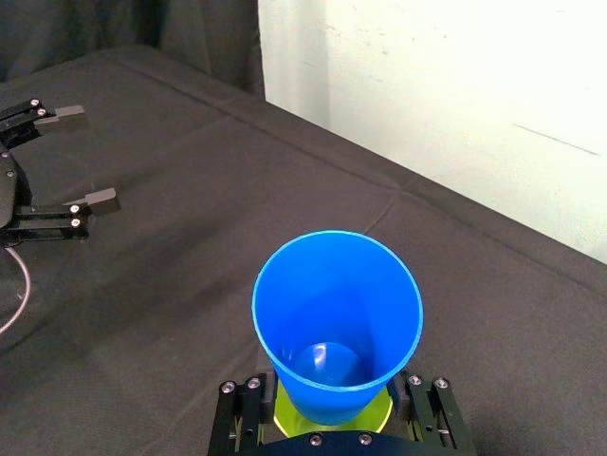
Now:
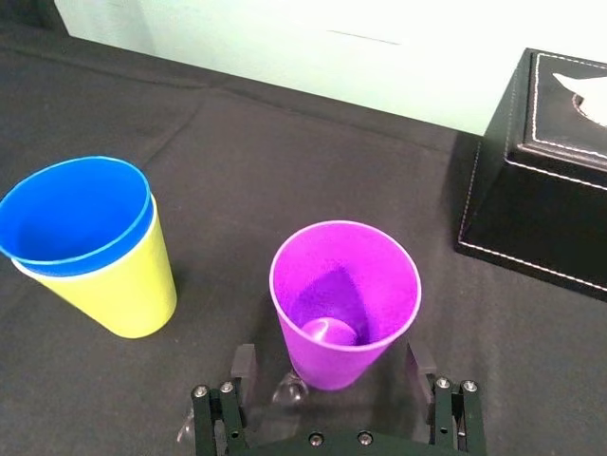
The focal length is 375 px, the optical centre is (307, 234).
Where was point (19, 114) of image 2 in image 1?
[233, 181]
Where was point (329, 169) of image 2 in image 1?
[519, 316]
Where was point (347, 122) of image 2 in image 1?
[542, 261]
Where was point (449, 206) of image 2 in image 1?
out of view
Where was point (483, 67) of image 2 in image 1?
out of view
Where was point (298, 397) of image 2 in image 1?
out of view
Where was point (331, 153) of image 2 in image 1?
[522, 296]
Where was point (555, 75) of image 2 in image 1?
out of view
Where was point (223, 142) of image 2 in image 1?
[410, 254]
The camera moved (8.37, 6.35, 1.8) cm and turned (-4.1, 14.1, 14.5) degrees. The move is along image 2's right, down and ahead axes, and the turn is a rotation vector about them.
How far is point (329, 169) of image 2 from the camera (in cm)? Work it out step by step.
Same point in image 1: (519, 316)
Lens distortion: small
Corrected for the turn = (519, 316) rotated by (4.1, -14.1, -14.5) degrees = (418, 243)
Disparity in x = 418 - 329 = 89 px
Pixels from centre = 418 - 307 = 111 px
Depth = (focal length × move right - pixels from centre × move ahead) / disparity = (375 × 8.37 - 111 × 1.8) / 89 = (3138.75 - 199.8) / 89 = 2938.95 / 89 = 33.0 cm
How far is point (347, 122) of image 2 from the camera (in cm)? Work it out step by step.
Same point in image 1: (542, 261)
Lens distortion: small
Corrected for the turn = (542, 261) rotated by (4.1, -14.1, -14.5) degrees = (426, 190)
Disparity in x = 426 - 347 = 79 px
Pixels from centre = 426 - 307 = 119 px
Depth = (focal length × move right - pixels from centre × move ahead) / disparity = (375 × 8.37 - 119 × 1.8) / 79 = (3138.75 - 214.2) / 79 = 2924.55 / 79 = 37.0 cm
